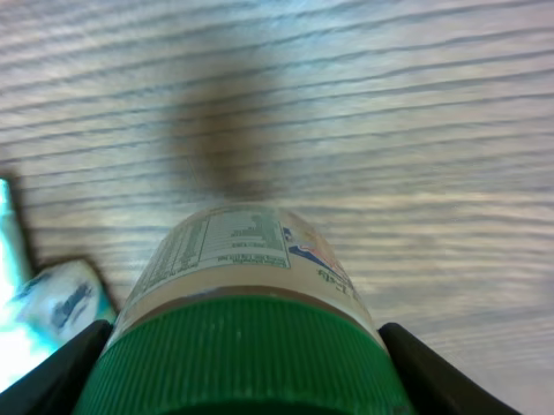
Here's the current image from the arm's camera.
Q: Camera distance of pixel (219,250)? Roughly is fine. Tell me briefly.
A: I'd say 85 mm.
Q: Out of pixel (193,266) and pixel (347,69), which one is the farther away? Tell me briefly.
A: Pixel (347,69) is more distant.
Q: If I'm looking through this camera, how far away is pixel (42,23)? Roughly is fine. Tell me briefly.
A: I'd say 146 mm.
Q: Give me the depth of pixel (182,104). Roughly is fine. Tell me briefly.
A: Its depth is about 163 mm.
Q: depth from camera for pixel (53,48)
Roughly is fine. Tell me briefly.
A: Roughly 150 mm from the viewpoint.
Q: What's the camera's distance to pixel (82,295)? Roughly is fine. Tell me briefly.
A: It's about 167 mm away.
